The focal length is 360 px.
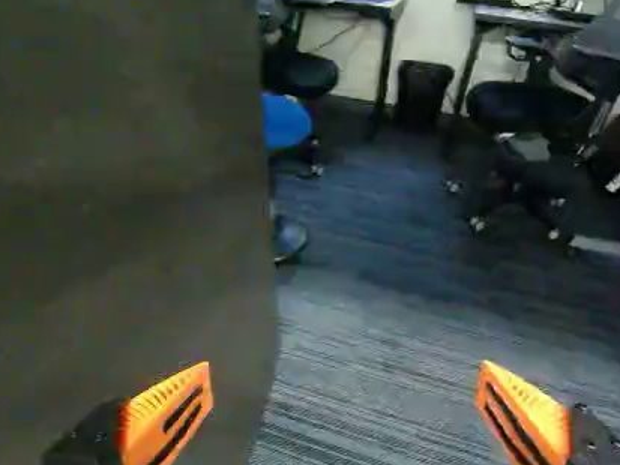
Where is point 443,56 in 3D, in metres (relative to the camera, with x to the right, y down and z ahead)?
(0.920, -1.192, 2.605)

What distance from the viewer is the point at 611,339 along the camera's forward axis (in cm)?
117.9

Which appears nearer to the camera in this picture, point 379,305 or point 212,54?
point 212,54

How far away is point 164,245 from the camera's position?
15.24 inches

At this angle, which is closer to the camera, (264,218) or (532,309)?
(264,218)

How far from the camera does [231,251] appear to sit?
1.911 feet

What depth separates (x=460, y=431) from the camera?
3.029 feet

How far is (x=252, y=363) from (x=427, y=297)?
82.4cm

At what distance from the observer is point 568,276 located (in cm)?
145.7

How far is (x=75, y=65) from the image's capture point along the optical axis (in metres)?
0.26

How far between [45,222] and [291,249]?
1231mm

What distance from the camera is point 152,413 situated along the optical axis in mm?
133

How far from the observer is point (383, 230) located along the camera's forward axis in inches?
67.64

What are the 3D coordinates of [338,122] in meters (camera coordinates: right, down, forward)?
(0.218, -0.805, 2.825)

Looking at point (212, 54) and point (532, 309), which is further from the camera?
point (532, 309)

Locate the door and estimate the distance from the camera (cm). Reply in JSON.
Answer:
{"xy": [36, 185], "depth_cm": 23.7}

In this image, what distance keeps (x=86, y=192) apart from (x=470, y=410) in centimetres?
110.2

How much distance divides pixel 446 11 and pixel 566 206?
4.819ft

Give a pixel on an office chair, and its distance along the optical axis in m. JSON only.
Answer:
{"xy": [527, 107], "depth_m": 1.536}
